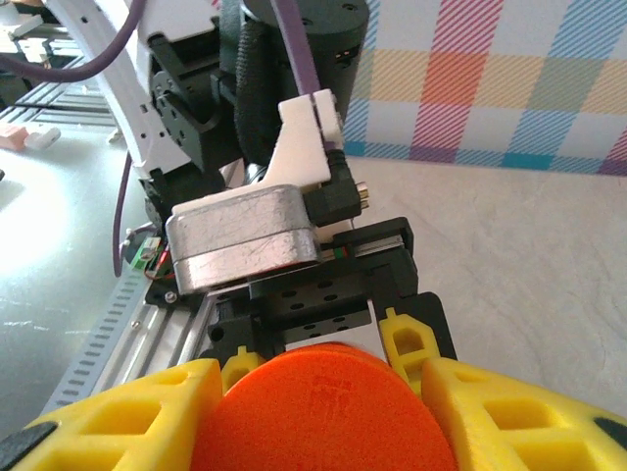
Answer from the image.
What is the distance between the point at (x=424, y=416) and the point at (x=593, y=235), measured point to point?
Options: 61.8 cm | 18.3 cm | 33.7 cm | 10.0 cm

61.8 cm

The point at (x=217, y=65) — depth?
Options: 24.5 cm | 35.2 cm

24.5 cm

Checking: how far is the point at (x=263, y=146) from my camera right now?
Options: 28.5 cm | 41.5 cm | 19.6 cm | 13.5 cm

19.6 cm

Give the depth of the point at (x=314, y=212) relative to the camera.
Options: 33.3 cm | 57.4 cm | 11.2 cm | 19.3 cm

11.2 cm

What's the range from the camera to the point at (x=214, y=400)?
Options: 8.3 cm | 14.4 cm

8.3 cm

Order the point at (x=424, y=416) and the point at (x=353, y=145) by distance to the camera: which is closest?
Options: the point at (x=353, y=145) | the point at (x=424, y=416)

the point at (x=424, y=416)

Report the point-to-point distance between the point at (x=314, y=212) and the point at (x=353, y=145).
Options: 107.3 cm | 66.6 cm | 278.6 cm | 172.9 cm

66.6 cm

